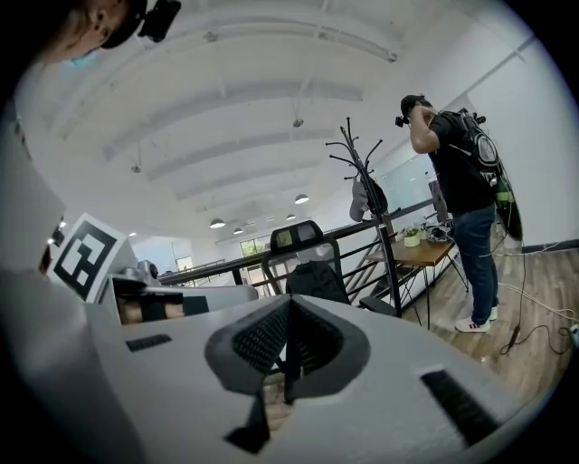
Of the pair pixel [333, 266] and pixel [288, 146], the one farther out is pixel [288, 146].
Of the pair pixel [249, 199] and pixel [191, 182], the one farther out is pixel [249, 199].
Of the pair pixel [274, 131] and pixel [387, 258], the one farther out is pixel [274, 131].
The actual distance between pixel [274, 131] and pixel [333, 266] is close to 334 centimeters.
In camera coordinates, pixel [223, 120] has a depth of 215 centimeters.
